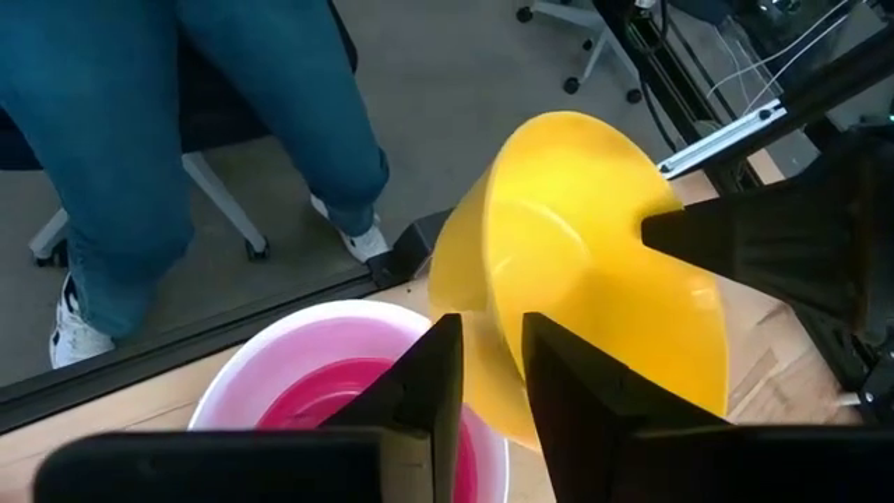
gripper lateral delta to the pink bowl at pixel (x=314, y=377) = left: 3.3 in
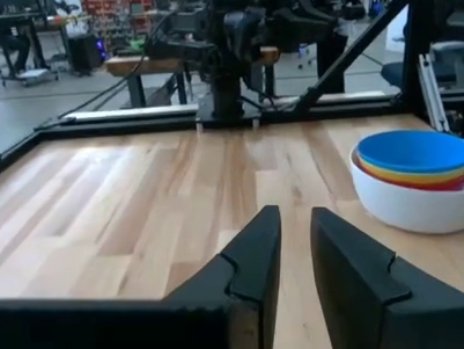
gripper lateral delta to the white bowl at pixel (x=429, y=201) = right: 5.9 in
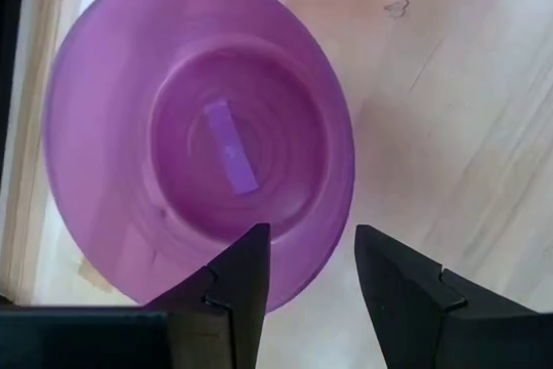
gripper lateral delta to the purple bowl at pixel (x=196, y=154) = left: 2.1 in
